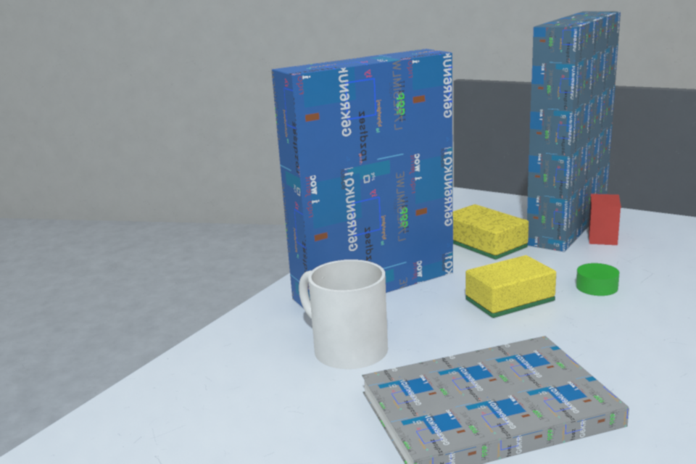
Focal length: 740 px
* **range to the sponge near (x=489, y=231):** 100.0 cm
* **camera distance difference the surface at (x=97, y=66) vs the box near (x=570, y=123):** 256.7 cm
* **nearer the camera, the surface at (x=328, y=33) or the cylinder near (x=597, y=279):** the cylinder near (x=597, y=279)
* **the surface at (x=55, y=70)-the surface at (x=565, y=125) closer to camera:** the surface at (x=565, y=125)
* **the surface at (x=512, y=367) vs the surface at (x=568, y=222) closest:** the surface at (x=512, y=367)
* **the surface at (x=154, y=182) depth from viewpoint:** 368.3 cm
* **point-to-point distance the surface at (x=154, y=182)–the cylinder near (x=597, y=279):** 308.9 cm
